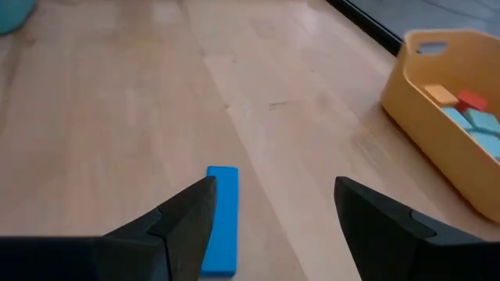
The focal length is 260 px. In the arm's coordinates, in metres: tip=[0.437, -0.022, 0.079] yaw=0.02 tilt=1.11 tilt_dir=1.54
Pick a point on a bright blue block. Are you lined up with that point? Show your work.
Bright blue block: at (221, 254)
Where the gripper would land if lowered straight down: (254, 255)
Gap right in the picture ~ -0.022 m
Gap up in the picture ~ -0.005 m
Picture right, in the arm's axes = (cos(yaw), sin(yaw)) = (cos(0.02), sin(0.02)) = (1.000, 0.020)
Picture up, in the arm's axes = (-sin(yaw), cos(yaw)) = (-0.020, 1.000)
Move = gap right * picture right + gap up * picture up = -0.022 * (1.000, 0.020) + (-0.005) * (-0.020, 1.000) = (-0.022, -0.005) m
Target = tip + move = (0.437, -0.022) + (-0.022, -0.005) = (0.415, -0.027) m
Length of the move = sqrt((-0.022)**2 + (-0.005)**2) = 0.023 m
Lined up (within 0.02 m)? 0.023 >= 0.02, so no
